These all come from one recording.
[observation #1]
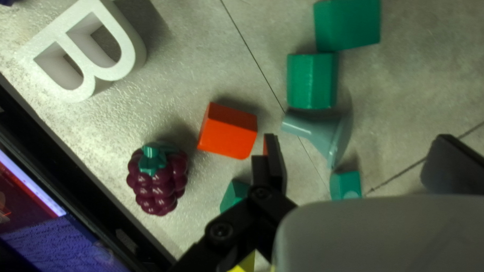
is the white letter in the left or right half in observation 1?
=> left
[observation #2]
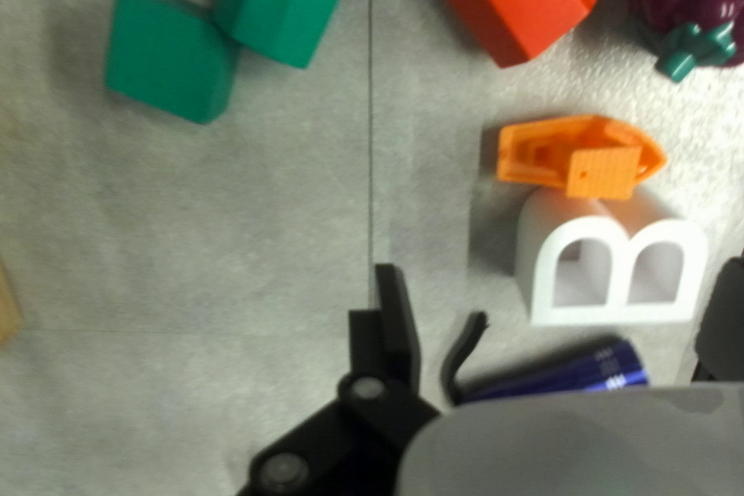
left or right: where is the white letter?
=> right
